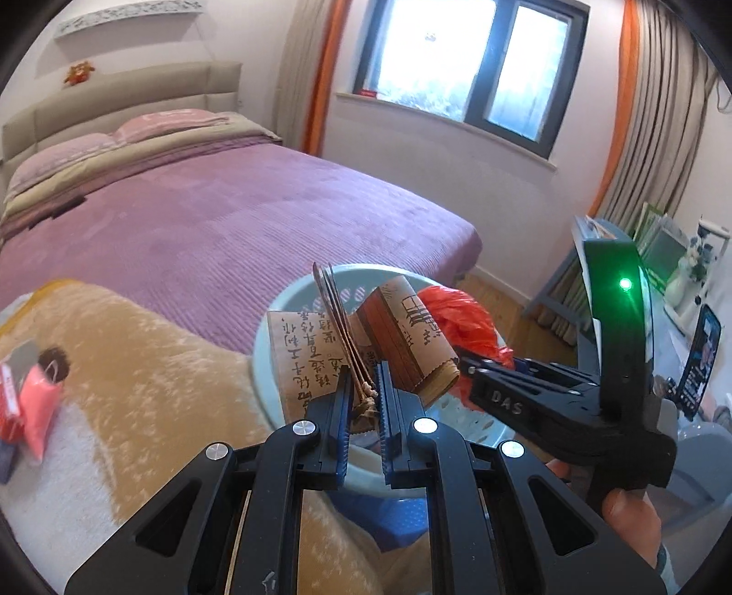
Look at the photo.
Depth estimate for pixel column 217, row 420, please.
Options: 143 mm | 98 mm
143 mm
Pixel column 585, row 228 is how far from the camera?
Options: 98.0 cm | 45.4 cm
98.0 cm
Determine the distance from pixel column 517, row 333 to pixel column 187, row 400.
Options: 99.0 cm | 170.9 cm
170.9 cm
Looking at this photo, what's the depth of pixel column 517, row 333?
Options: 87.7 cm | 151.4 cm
151.4 cm
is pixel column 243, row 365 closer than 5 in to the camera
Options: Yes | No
No
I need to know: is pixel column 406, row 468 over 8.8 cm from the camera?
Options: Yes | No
No
